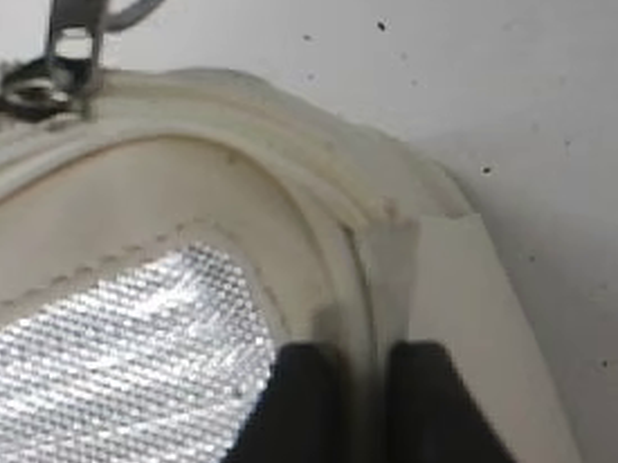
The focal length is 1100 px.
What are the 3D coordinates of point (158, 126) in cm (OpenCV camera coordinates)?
(-1.6, -1.1, 12.1)

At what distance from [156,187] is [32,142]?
0.01 m

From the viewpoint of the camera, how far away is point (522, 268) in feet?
0.81

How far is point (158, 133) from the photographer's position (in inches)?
4.75

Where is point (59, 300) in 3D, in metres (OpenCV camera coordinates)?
(-0.028, 0.008, 0.125)

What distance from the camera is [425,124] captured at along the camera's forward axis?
25.4cm

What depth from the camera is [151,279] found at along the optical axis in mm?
121

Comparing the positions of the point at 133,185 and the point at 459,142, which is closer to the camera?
the point at 133,185

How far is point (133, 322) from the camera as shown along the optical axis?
12.3 centimetres

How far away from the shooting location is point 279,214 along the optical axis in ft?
0.39

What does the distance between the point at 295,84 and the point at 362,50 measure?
0.02 meters

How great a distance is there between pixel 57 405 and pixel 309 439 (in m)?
0.04

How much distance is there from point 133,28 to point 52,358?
16.2 cm

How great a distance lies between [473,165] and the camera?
251 mm

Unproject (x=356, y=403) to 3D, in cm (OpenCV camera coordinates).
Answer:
(0.5, 1.8, 11.4)

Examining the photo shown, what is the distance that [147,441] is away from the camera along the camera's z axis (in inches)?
4.91

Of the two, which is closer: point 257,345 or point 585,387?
point 257,345

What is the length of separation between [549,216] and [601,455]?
54 millimetres

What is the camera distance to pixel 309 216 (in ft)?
0.39

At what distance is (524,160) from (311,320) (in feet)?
0.46

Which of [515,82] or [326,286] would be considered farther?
[515,82]
